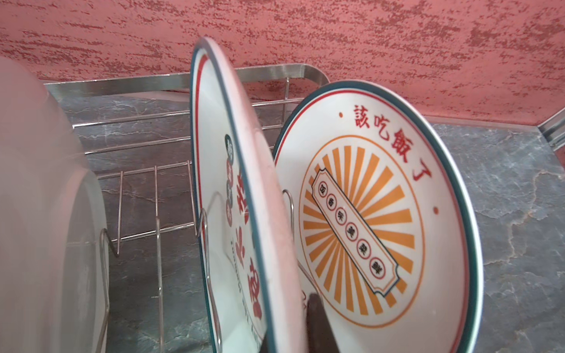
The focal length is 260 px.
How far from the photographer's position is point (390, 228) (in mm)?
144

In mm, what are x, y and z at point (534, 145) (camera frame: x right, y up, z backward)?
(378, 45, -377)

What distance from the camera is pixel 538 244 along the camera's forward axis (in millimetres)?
302

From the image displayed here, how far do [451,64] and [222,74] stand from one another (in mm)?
357

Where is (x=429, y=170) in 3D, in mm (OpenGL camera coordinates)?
(66, 3, -116)

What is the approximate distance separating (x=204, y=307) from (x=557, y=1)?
0.46 meters

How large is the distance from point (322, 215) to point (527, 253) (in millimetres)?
278

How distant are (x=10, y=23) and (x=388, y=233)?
1.367 ft

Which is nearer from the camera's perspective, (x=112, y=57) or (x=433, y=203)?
(x=433, y=203)

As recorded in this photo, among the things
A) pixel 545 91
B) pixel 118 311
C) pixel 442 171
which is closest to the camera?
pixel 442 171

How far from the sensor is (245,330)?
0.17 metres

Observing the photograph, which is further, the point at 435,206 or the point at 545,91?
the point at 545,91

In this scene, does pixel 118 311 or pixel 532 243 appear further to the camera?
pixel 532 243

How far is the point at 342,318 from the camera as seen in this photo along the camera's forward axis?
0.18 metres

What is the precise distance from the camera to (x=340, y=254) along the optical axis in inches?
7.03

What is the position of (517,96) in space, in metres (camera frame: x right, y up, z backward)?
(0.355, 0.113, -0.376)

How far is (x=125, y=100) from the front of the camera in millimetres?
325

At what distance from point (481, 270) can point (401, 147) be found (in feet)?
0.20

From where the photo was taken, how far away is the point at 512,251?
0.29 meters

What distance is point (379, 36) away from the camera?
0.951 feet

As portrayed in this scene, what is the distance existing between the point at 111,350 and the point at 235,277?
12.2cm

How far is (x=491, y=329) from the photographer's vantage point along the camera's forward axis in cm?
25.3

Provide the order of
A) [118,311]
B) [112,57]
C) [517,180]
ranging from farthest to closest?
[517,180] → [112,57] → [118,311]
